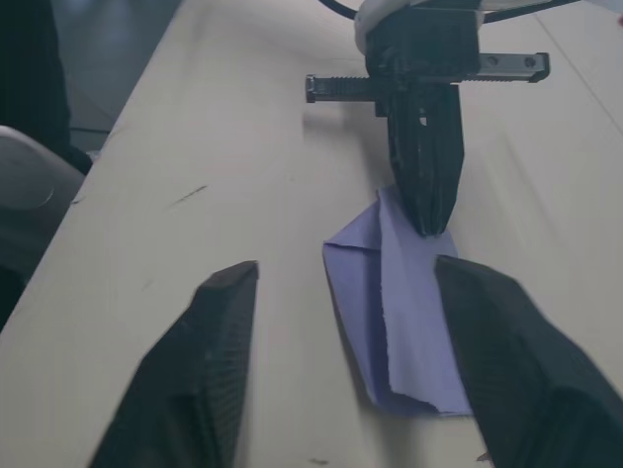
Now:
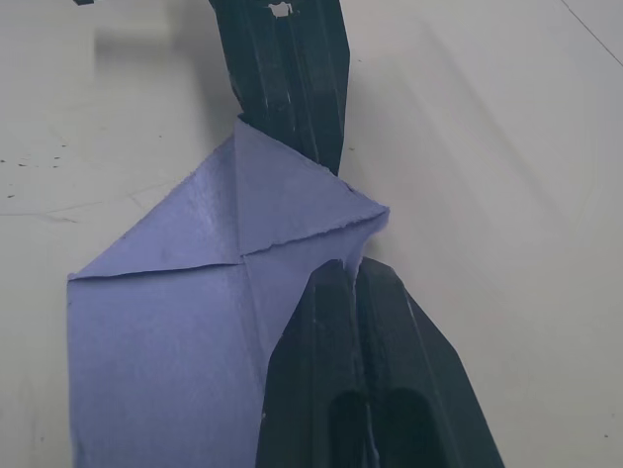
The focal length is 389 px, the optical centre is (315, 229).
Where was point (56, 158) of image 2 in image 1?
[287, 185]
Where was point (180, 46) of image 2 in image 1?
[349, 130]
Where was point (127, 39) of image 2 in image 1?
[319, 120]
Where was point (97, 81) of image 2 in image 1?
[304, 144]
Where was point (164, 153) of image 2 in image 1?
[342, 193]
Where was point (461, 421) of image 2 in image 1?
on the gripper
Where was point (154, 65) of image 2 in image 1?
[335, 139]
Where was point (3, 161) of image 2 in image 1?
[261, 181]
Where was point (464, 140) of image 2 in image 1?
[524, 221]
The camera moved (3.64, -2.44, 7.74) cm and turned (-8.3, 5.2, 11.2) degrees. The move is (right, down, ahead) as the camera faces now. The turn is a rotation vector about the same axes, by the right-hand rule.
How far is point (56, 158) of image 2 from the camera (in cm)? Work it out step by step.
In image 1: (287, 185)
Lens distortion: small
Without the rotation = (287, 185) rotated by (8.3, -5.2, -11.2) degrees = (236, 136)
Shift in x = 236 - 56 = 180 px
Pixels from centre = 236 - 315 = -79 px
Depth = (focal length × move right - pixels from centre × move ahead) / shift = (389 × 3.64 - (-79) × 7.74) / 180 = (1415.96 - (-611.46)) / 180 = 2027.42 / 180 = 11.3 cm
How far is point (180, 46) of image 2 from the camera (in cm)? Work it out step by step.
In image 1: (349, 130)
Lens distortion: small
Without the rotation = (349, 130) rotated by (8.3, -5.2, -11.2) degrees = (288, 66)
Shift in x = 288 - 180 = 108 px
Pixels from centre = 288 - 315 = -27 px
Depth = (focal length × move right - pixels from centre × move ahead) / shift = (389 × 3.64 - (-27) × 7.74) / 108 = (1415.96 - (-208.98)) / 108 = 1624.94 / 108 = 15.0 cm
